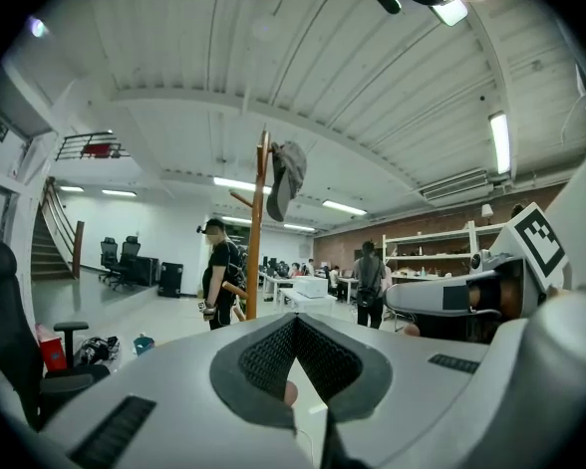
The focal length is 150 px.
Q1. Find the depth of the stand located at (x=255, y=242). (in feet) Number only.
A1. 1.4

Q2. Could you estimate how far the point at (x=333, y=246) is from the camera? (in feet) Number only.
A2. 16.8

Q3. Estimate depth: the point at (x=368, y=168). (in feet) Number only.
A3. 7.8

